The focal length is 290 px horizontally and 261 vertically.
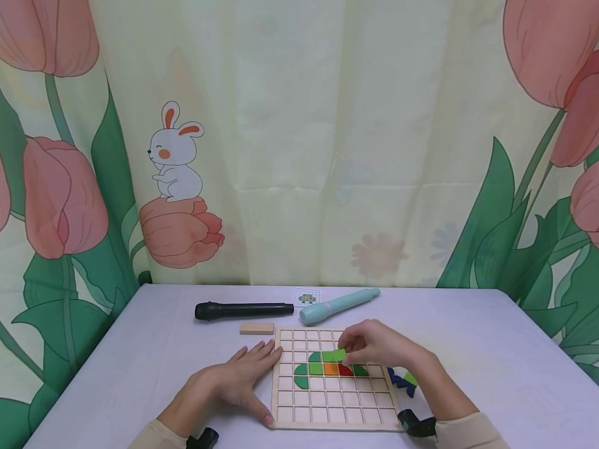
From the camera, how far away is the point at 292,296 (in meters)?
0.776

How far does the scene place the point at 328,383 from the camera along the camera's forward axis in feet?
1.825

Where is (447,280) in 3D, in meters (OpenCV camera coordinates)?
(0.408, 0.171, 0.833)

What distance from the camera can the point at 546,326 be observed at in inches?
28.16

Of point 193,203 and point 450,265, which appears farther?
point 450,265

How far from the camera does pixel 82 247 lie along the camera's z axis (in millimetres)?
610

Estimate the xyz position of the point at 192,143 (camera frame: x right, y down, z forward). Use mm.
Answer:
(-242, -201, 643)

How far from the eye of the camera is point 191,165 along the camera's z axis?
668 millimetres

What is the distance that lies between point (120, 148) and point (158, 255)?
30.8 cm

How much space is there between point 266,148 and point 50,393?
2.130ft

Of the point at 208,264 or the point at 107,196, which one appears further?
the point at 208,264

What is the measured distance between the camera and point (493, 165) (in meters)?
0.673

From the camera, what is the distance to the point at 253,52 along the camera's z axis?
0.535 m

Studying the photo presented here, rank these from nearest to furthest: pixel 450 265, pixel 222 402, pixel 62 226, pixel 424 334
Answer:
pixel 222 402, pixel 62 226, pixel 424 334, pixel 450 265

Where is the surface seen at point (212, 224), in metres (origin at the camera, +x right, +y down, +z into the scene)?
(-0.230, -0.001, 0.756)

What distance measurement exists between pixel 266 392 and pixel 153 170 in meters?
0.558

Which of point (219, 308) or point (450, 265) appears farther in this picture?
point (450, 265)

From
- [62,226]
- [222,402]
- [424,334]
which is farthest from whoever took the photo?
[424,334]

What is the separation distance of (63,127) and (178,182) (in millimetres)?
240

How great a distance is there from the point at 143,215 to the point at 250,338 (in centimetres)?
41.3

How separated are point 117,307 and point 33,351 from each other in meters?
0.219

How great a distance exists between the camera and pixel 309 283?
849 mm

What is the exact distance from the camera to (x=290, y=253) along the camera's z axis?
0.787 meters
